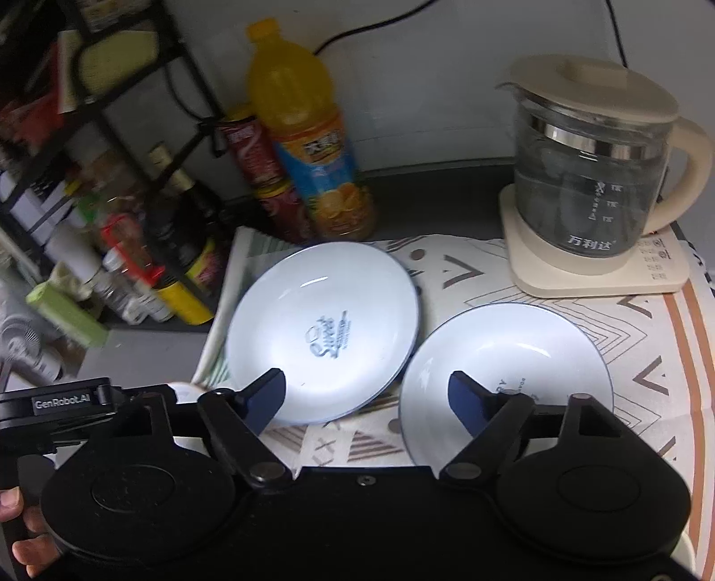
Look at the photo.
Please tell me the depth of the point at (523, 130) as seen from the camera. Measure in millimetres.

230

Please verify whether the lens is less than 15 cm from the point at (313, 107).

No

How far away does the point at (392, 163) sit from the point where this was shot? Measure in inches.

16.2

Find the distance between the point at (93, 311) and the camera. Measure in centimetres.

47.9

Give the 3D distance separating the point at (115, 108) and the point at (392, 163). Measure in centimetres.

42.9

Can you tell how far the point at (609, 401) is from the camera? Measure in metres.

0.197

